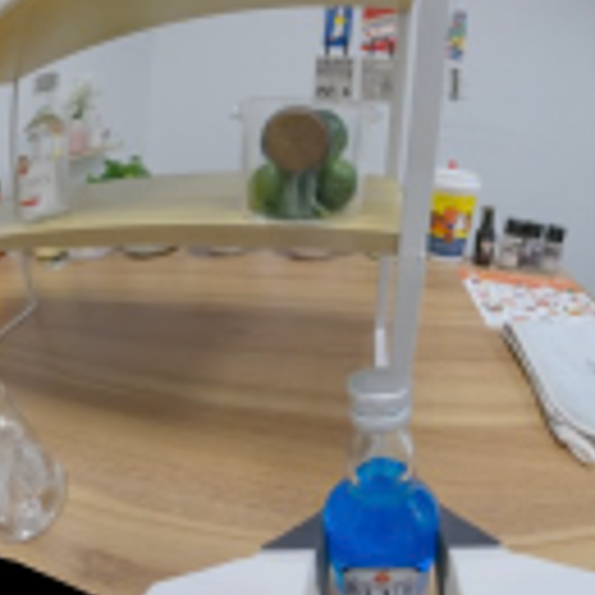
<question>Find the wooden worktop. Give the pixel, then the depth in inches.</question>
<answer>(203, 400), 12 inches</answer>
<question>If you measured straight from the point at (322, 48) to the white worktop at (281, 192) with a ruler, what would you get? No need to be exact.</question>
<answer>No white worktop visible.</answer>
